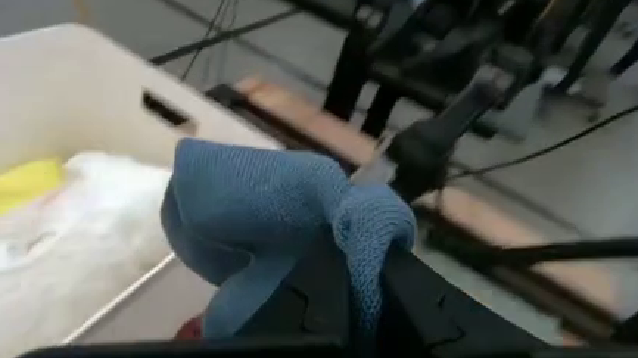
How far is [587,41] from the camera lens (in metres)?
3.401

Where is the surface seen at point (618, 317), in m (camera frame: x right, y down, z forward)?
(0.435, 0.201, 0.708)

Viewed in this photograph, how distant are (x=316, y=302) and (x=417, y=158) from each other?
2.031ft

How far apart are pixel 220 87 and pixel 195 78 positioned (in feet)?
5.604

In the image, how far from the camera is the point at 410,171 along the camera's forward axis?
695 millimetres

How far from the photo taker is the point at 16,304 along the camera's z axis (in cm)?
35.9

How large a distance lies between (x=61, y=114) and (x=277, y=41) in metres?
2.612

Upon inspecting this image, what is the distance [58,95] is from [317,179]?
521 mm

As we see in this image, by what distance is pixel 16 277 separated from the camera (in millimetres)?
362

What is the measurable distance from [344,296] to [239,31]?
10.236 feet

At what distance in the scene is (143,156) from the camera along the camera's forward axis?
530 millimetres

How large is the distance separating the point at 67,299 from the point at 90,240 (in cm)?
4.9

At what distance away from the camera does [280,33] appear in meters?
3.125

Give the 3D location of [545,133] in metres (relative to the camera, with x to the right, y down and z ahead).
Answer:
(1.493, -0.304, 3.159)

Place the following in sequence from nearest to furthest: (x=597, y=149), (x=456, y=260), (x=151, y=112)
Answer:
(x=151, y=112)
(x=456, y=260)
(x=597, y=149)

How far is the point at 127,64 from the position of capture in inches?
19.48

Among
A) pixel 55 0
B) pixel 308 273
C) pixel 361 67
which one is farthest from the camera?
pixel 55 0

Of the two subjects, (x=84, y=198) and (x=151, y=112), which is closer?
(x=84, y=198)

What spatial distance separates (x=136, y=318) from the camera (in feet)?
1.097

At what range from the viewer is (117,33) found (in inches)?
102.90

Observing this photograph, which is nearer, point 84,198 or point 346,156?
point 84,198

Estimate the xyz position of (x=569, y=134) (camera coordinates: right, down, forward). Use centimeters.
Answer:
(169.0, -30.1, 323.8)

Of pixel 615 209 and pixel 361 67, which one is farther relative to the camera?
pixel 615 209
